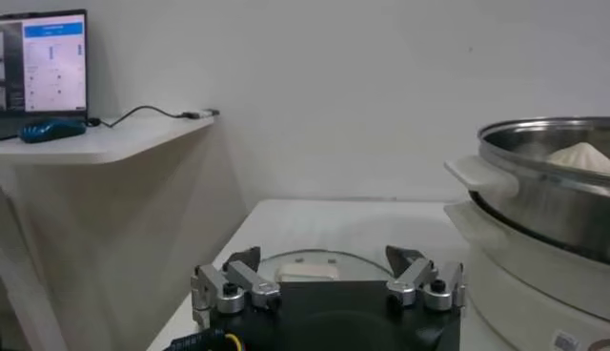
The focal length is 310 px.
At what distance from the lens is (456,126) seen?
2.174 feet

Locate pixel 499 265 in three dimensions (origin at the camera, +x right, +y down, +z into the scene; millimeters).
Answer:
(211, 96, 341)

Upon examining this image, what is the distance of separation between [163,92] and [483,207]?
2.390ft

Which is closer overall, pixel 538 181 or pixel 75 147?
pixel 538 181

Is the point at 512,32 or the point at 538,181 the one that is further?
the point at 512,32

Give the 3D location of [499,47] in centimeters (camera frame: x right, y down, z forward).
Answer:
(37.2, -25.4, 60.1)

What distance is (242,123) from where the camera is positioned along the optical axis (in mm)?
747

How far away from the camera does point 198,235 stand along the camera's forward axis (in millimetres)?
860

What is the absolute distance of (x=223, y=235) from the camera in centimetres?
84.6

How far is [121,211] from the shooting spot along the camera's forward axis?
88.1 cm

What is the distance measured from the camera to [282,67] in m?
0.691

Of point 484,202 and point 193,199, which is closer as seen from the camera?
point 484,202

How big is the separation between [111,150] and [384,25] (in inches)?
21.44

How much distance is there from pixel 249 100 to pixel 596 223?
0.643m

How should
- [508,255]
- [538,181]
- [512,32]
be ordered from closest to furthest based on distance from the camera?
[538,181]
[508,255]
[512,32]

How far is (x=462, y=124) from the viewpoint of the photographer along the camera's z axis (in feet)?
2.164

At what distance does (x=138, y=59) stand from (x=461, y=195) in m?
0.822

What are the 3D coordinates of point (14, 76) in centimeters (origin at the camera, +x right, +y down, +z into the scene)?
(-71.7, -24.8, 75.9)

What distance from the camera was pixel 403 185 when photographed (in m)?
0.721

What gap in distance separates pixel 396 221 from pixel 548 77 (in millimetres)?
406

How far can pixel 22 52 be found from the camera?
75.4 centimetres

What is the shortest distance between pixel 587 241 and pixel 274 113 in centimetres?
60.0

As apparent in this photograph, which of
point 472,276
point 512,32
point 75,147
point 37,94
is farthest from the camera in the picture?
point 37,94
